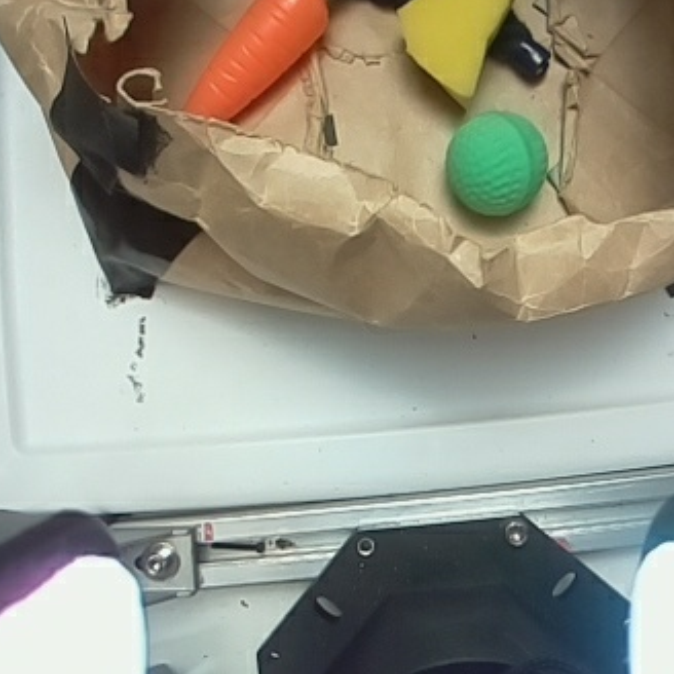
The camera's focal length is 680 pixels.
Q1. depth check: the crumpled paper bowl vs the white lid, which is farther
A: the white lid
B: the crumpled paper bowl
A1. A

Q2. How about the green ball, does it exceed 1 inch across?
A: Yes
B: No
A2. A

